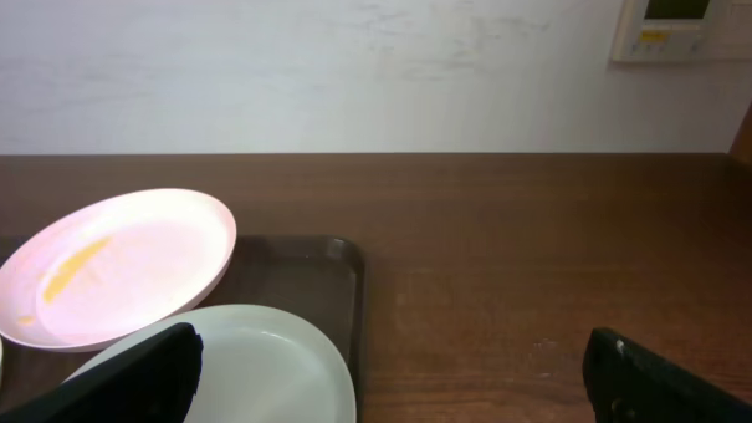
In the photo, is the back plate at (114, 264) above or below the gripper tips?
Above

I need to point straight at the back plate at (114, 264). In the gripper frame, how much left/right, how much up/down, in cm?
Left 25.9 cm, down 14.0 cm

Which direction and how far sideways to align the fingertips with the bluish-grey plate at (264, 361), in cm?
Left 9.0 cm

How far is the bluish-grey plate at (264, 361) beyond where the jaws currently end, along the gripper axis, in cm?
13.7 cm

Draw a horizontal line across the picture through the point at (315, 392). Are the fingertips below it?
No

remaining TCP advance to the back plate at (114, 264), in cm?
24.0 cm

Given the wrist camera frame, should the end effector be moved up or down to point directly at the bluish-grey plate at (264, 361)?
Down

